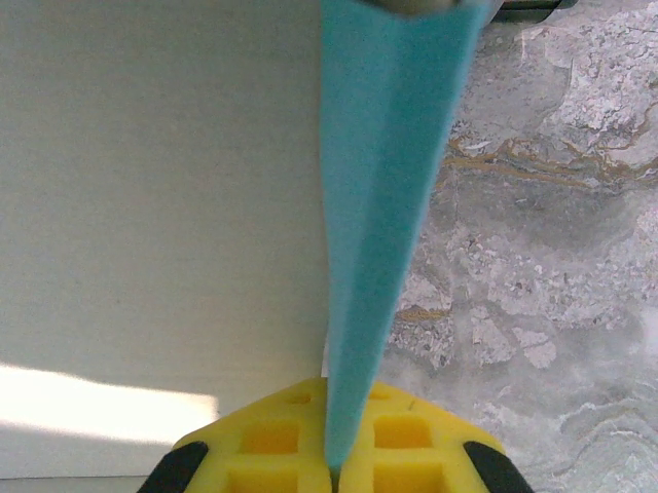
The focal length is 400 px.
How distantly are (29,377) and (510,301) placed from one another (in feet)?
0.504

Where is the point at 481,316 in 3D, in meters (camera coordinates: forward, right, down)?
(0.138, 0.052, 0.024)

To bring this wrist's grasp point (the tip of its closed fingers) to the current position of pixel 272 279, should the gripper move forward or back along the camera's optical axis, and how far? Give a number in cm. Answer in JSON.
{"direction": "forward", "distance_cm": 3.1}

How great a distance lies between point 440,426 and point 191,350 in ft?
0.263

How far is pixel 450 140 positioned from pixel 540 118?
39 mm

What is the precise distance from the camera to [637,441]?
5.32 inches

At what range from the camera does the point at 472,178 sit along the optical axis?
14.9cm

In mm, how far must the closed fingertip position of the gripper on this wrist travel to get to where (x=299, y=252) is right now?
48

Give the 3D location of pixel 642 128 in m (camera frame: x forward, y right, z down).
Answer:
(0.162, 0.127, -0.048)

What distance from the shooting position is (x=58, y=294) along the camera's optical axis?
0.388ft

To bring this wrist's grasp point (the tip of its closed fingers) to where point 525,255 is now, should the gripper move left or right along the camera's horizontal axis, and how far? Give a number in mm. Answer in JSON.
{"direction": "right", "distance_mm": 70}

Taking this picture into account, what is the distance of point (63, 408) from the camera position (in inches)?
4.55

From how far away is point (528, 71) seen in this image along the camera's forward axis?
6.36 inches

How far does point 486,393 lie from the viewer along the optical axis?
0.436 ft

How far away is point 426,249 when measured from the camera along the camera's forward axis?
141 millimetres

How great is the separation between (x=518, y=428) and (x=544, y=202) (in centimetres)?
8.1

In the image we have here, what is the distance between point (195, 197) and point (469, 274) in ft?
0.314

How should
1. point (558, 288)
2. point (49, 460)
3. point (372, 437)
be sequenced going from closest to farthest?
point (372, 437) → point (49, 460) → point (558, 288)

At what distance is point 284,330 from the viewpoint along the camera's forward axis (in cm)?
12.3

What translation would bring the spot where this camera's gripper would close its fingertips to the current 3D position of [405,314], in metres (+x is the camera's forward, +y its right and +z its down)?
(0.042, 0.024, -0.012)

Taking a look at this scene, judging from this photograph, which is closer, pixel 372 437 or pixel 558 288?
pixel 372 437

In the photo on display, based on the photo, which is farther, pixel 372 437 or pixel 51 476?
pixel 51 476

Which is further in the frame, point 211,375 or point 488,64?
point 488,64

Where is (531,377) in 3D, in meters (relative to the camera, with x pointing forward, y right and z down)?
(0.136, 0.068, 0.044)

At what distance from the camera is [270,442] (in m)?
0.073

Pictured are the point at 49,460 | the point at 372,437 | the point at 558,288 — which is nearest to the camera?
the point at 372,437

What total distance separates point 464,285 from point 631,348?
0.065 m
